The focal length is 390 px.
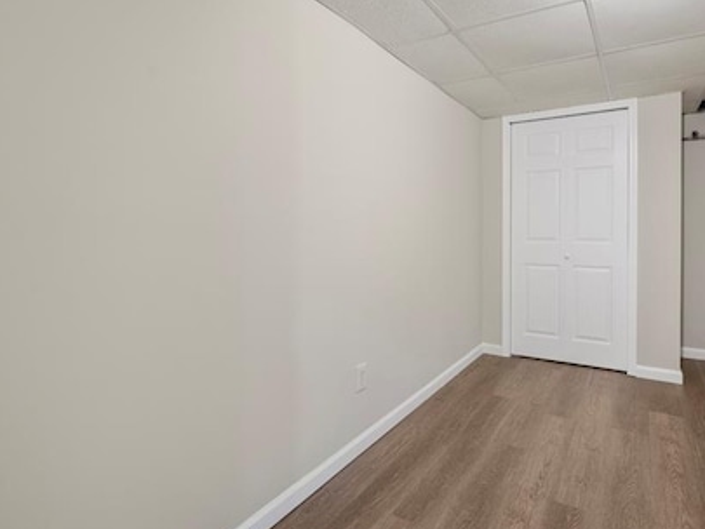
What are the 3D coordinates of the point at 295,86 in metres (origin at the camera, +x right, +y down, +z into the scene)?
(-0.23, -0.83, 1.79)

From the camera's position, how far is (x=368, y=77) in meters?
2.19

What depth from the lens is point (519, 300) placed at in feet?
11.7

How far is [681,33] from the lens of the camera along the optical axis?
174cm

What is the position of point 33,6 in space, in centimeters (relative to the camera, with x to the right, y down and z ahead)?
(-79, -68, 113)

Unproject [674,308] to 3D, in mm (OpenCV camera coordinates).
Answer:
(2605, 361, 2711)

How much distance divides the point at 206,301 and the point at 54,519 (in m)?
0.66

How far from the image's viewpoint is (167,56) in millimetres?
1385

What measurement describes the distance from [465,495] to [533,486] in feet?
1.12

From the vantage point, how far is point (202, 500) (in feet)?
5.30

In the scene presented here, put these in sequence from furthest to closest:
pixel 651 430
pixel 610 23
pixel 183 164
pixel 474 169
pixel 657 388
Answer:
pixel 474 169 > pixel 657 388 > pixel 651 430 > pixel 610 23 > pixel 183 164

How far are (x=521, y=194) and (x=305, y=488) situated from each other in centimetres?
289

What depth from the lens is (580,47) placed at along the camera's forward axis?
203 centimetres

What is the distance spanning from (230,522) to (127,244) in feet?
3.70

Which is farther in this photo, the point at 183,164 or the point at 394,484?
the point at 394,484

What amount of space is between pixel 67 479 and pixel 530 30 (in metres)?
2.62

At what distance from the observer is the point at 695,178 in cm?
301

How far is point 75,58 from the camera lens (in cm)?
121

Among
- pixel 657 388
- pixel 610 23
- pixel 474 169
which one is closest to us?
pixel 610 23

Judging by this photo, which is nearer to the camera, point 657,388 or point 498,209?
point 657,388

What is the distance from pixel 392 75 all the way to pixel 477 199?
5.48 feet

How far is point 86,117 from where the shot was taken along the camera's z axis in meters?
1.24
